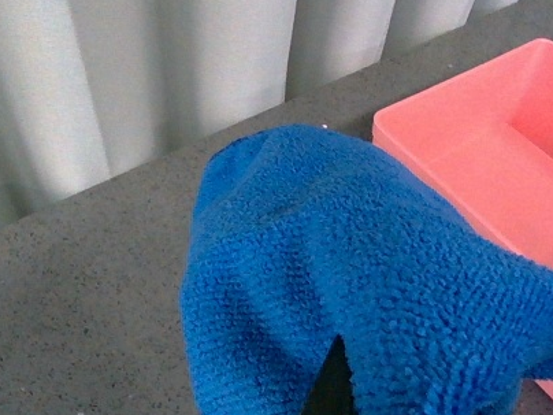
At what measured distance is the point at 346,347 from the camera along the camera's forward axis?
8.0cm

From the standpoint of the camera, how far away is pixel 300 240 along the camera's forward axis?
11.7 centimetres

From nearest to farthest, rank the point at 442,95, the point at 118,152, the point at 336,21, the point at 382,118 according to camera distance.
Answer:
the point at 382,118, the point at 442,95, the point at 118,152, the point at 336,21

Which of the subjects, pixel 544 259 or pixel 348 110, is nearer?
pixel 544 259

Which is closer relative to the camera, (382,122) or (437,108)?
(382,122)

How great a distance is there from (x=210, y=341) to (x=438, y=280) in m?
0.062

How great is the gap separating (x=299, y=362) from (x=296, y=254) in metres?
0.023

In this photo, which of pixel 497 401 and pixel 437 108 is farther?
pixel 437 108

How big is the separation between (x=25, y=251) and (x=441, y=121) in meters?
0.375

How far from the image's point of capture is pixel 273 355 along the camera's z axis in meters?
0.114

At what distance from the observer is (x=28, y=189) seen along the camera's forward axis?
19.54 inches

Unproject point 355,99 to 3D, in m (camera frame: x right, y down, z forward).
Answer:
(0.088, -0.120, 0.612)

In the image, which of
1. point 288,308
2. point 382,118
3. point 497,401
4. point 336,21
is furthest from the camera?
point 336,21

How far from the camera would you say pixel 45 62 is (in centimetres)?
39.3

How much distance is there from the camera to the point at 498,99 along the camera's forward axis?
0.550 meters

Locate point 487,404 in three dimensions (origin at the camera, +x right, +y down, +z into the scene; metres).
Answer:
(0.029, 0.027, 0.072)

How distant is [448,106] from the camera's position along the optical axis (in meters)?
0.487

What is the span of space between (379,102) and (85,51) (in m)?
0.325

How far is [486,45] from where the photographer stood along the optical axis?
712 millimetres

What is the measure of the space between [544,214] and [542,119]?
0.337ft

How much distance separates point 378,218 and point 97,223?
1.348 feet

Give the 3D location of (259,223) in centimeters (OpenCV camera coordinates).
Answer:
(-0.4, 0.4, 13.0)

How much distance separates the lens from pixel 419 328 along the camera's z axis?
0.245 ft
